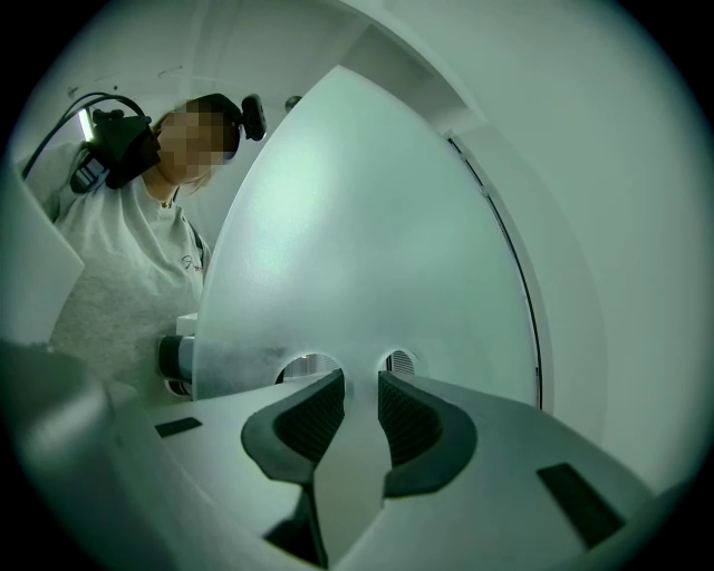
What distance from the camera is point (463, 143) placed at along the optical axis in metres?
0.71

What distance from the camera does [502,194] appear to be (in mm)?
551

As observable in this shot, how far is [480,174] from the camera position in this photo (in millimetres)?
641

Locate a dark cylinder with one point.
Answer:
[173, 358]
